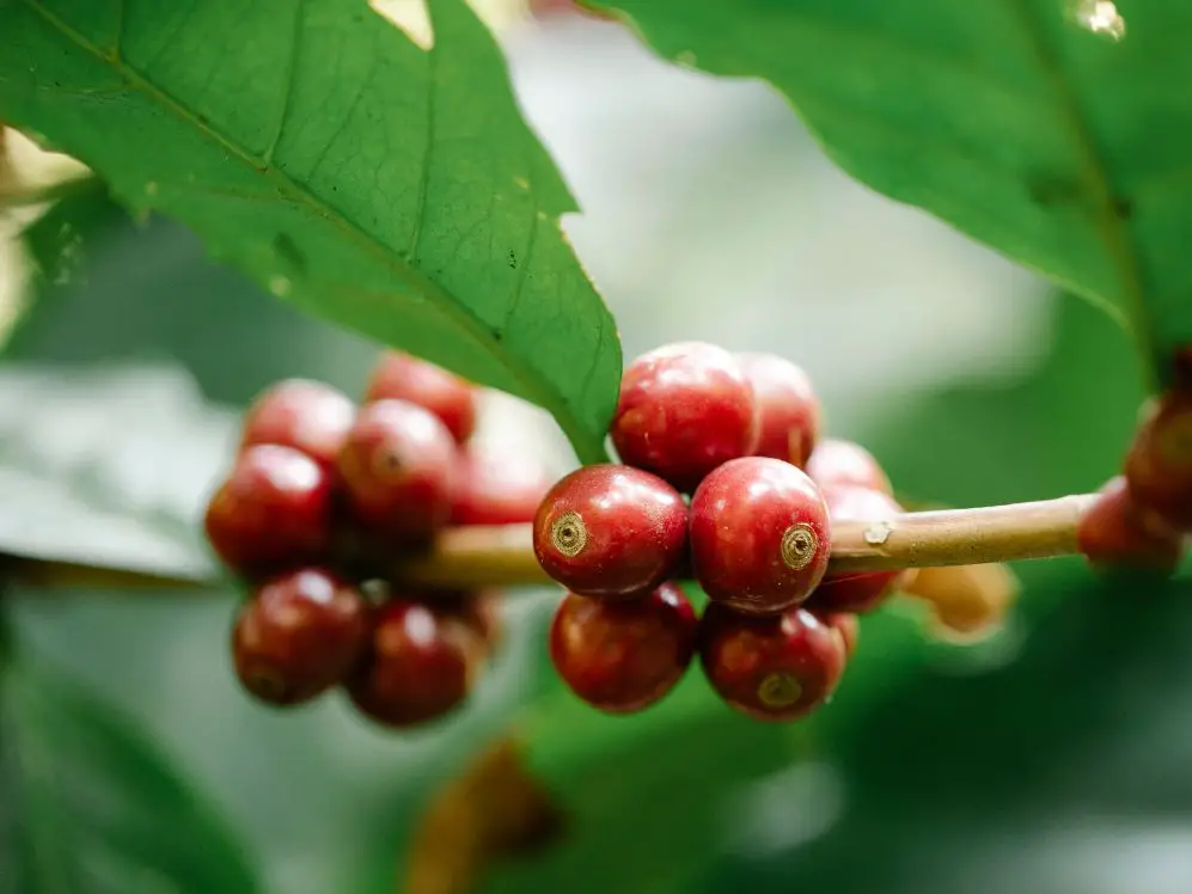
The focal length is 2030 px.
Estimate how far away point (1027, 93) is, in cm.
19.0
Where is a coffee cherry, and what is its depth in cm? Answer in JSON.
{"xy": [759, 534], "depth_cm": 17.8}
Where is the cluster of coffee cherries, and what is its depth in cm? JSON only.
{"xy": [715, 532], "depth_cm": 18.1}
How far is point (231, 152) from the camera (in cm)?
19.1
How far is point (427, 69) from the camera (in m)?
0.187
